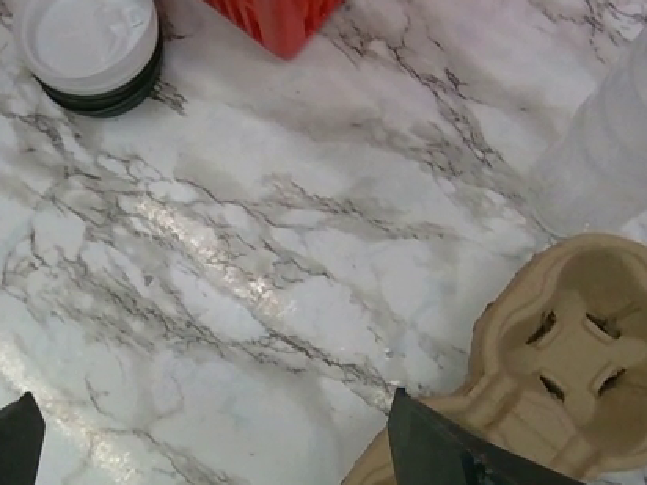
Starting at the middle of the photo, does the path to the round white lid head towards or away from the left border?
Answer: towards
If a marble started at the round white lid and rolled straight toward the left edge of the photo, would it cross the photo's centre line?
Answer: no
